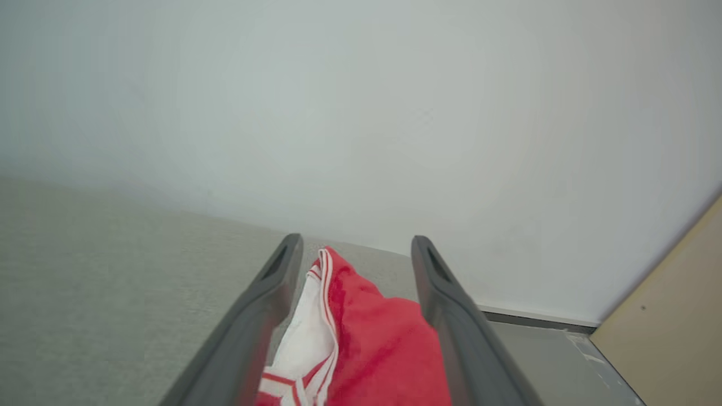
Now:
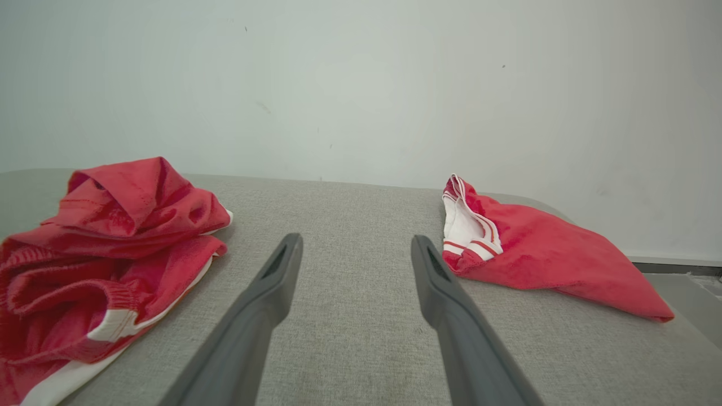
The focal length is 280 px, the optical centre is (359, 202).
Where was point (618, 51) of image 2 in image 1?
[538, 120]
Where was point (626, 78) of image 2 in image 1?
[540, 148]
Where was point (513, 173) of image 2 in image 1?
[421, 221]
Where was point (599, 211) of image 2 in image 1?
[496, 267]
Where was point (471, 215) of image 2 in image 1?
[323, 318]
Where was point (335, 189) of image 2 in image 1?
[175, 238]
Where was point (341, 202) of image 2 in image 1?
[168, 264]
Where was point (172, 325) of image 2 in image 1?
out of view
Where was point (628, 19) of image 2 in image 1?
[552, 91]
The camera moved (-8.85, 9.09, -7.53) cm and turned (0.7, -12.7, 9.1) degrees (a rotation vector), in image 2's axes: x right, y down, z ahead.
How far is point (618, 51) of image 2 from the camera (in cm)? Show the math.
In image 1: (538, 120)
Lens distortion: too large to triangulate
Estimated depth ≈ 57.4 cm
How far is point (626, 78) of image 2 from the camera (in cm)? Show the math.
In image 1: (540, 148)
Lens distortion: too large to triangulate
Estimated depth ≈ 59.8 cm
